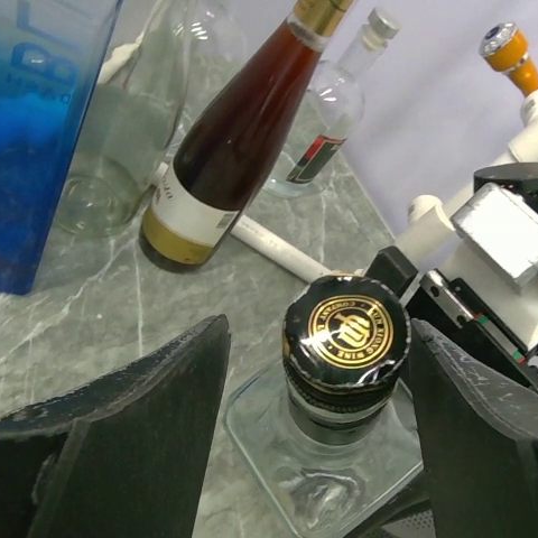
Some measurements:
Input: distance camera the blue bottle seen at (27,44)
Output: About 8.7in
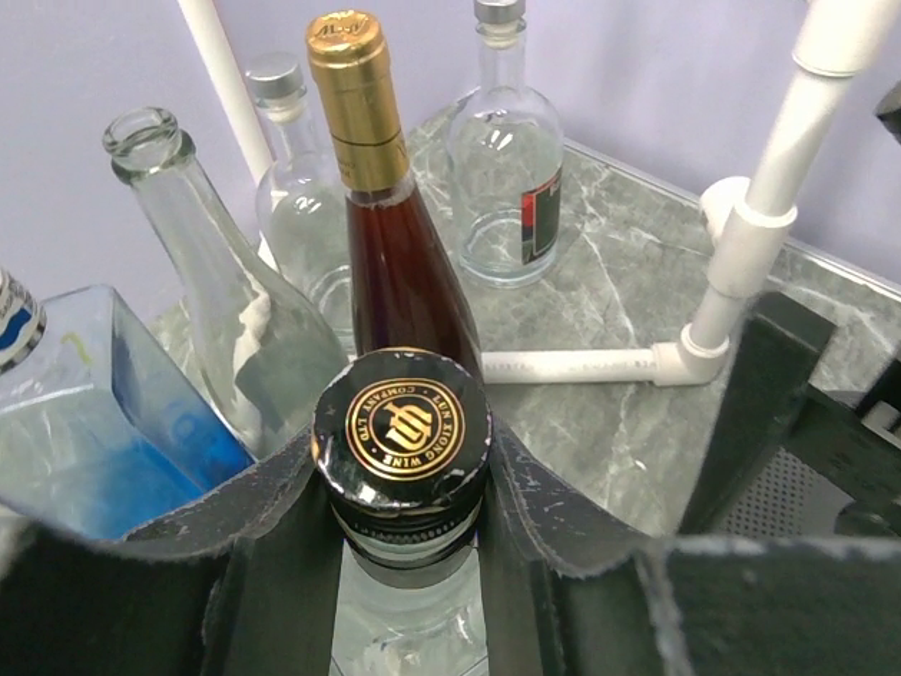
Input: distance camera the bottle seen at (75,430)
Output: About 8.0in
